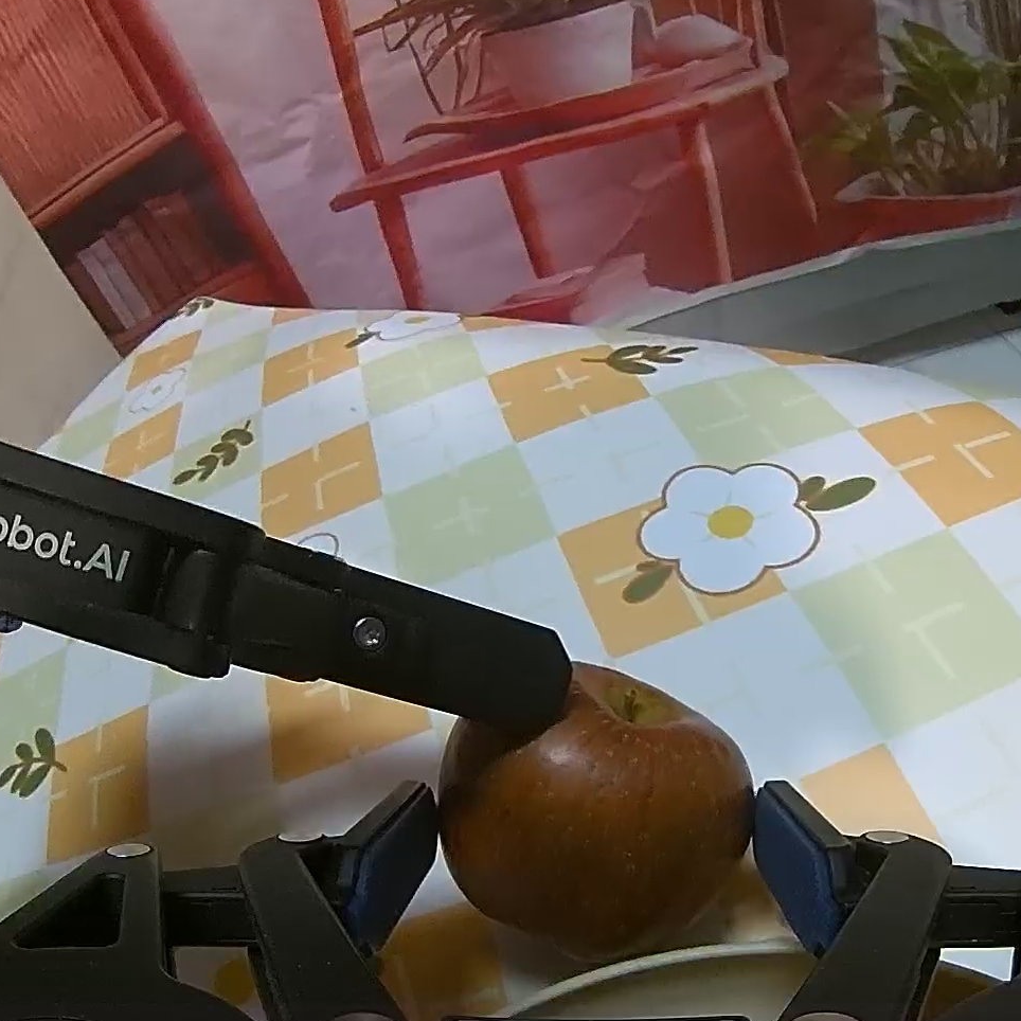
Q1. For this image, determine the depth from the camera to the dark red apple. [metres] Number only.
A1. 0.13

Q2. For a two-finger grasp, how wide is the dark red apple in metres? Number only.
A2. 0.06

